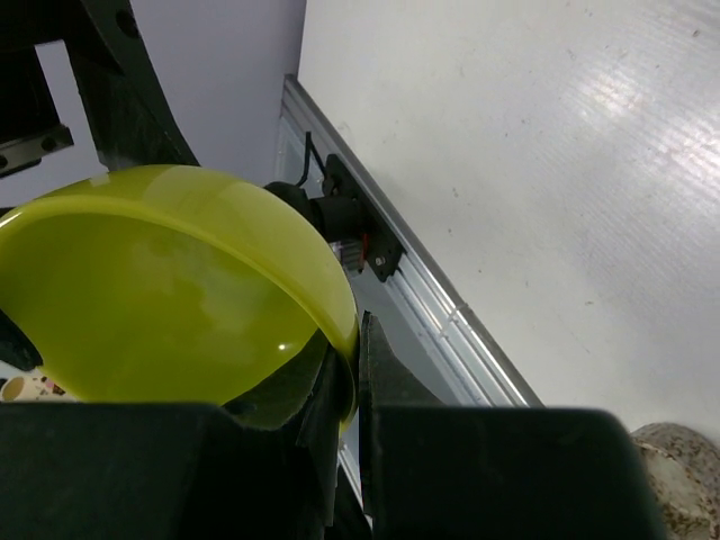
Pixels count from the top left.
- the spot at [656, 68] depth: 25.7 centimetres
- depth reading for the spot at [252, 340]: 16.5 centimetres
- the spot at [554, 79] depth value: 31.6 centimetres
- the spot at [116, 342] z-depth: 15.5 centimetres
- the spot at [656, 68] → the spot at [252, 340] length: 27.3 centimetres
